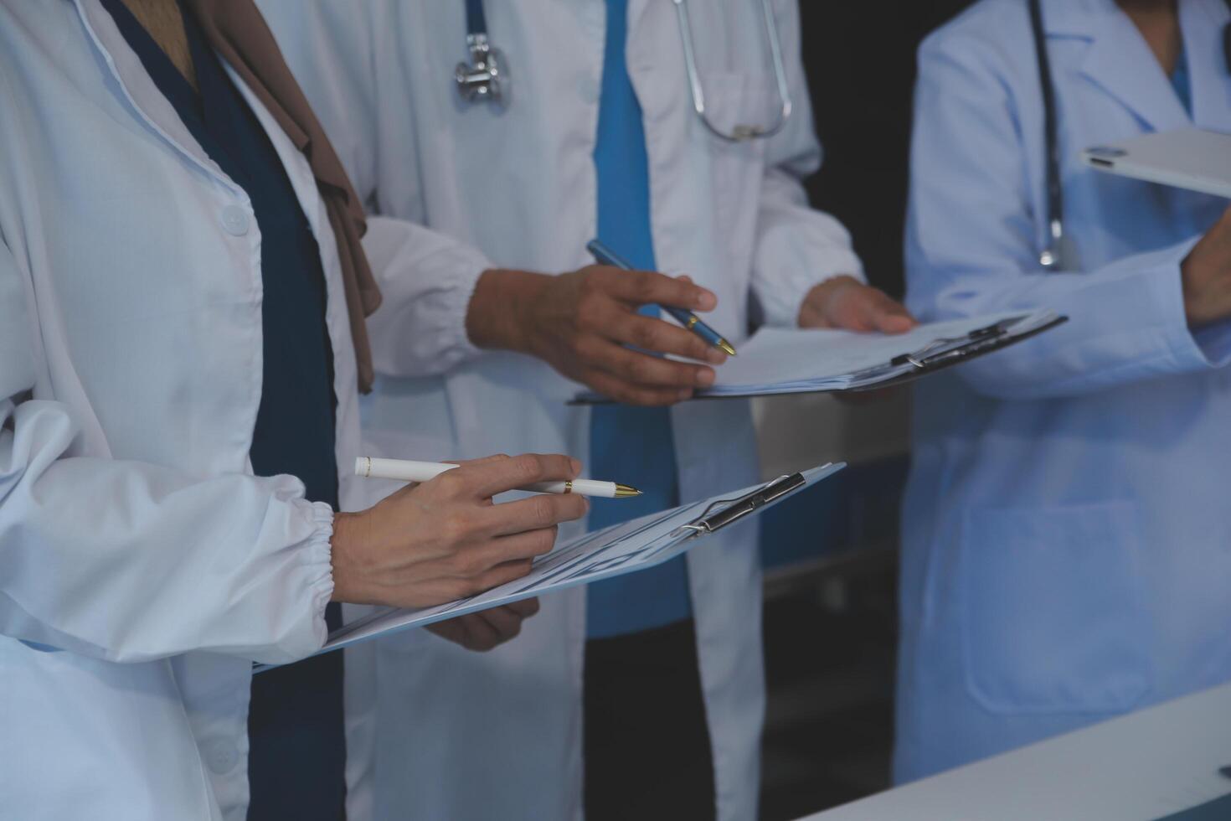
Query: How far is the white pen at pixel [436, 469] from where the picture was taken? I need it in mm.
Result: 967 mm
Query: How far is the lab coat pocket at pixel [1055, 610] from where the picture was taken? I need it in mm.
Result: 1395 mm
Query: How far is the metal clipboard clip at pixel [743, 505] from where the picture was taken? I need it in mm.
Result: 911 mm
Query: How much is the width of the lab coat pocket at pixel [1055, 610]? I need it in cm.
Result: 15.1 cm
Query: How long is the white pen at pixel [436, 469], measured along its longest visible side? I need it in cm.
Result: 14.9 cm
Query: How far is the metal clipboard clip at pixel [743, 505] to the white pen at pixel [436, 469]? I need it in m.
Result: 0.166 m
